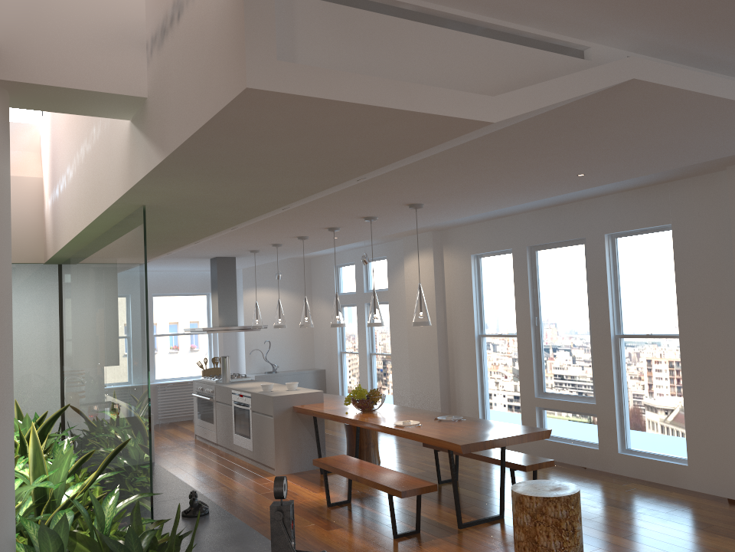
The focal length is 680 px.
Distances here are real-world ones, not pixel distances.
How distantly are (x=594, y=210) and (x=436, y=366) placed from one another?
3093 mm

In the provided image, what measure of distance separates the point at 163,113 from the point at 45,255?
440 centimetres

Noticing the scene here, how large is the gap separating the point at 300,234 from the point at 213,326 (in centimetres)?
290

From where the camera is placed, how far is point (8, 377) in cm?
258

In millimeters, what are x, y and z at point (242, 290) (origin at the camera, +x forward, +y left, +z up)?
(11668, 2147, -257)

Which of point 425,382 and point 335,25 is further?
point 425,382

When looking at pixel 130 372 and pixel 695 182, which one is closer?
pixel 130 372

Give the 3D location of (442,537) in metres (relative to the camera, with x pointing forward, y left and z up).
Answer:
(4.94, -0.54, -1.91)

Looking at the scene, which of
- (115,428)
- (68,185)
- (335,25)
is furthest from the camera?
(68,185)

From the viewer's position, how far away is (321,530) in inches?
206

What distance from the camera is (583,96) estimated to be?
2.69m

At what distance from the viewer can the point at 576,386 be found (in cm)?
709

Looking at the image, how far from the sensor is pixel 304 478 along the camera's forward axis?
699 cm

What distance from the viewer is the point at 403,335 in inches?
384

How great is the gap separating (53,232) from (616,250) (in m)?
5.21

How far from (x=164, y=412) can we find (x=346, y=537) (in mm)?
7086

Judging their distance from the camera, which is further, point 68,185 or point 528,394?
point 528,394

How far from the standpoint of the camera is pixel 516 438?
5023mm

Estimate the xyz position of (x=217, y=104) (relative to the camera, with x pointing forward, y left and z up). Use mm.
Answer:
(2048, 453, 515)

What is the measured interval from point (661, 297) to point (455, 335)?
9.79 feet

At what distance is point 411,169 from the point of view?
164 inches

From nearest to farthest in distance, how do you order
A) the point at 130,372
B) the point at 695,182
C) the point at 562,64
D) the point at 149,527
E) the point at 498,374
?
the point at 562,64 < the point at 149,527 < the point at 130,372 < the point at 695,182 < the point at 498,374

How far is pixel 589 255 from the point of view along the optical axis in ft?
22.4
